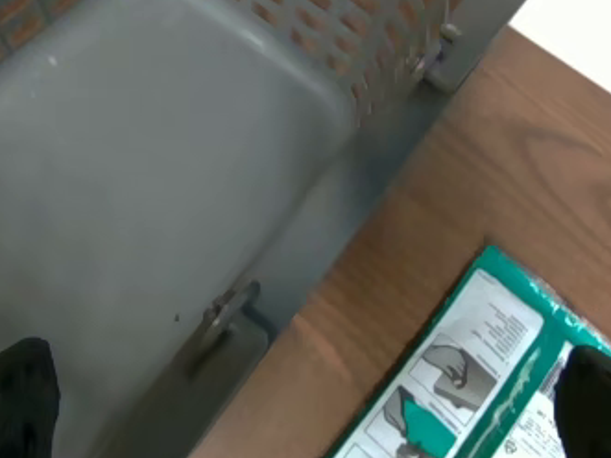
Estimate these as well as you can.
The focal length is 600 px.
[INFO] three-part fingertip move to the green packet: right by 93 millimeters, then down by 260 millimeters, then forward by 204 millimeters
